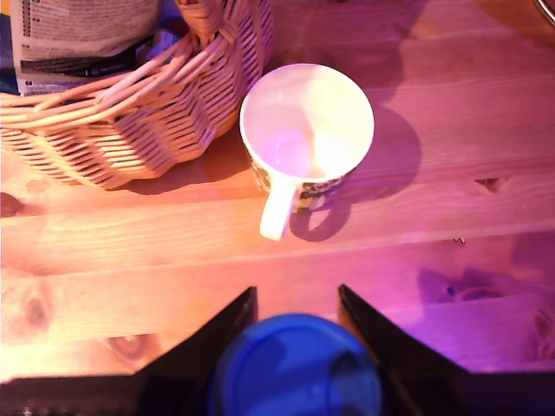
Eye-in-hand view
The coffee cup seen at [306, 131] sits 0.312 m from the camera.
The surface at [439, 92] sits 0.342 m from the camera.
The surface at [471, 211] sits 0.308 m from the camera.
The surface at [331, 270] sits 0.290 m from the camera.
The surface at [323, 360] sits 0.082 m from the camera.
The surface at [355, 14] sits 0.364 m from the camera.
